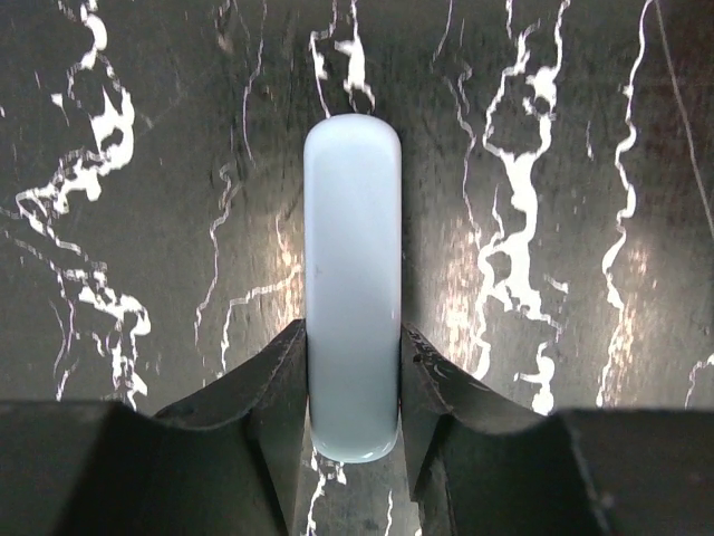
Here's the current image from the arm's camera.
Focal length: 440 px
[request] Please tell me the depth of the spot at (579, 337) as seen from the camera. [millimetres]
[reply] 172 millimetres
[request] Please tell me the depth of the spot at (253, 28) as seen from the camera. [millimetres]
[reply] 148 millimetres
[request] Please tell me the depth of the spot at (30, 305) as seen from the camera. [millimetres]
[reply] 180 millimetres
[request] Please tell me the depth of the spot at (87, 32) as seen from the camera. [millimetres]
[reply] 151 millimetres
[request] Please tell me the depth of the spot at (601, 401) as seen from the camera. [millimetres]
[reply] 179 millimetres
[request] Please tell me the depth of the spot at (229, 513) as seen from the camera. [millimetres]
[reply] 65 millimetres
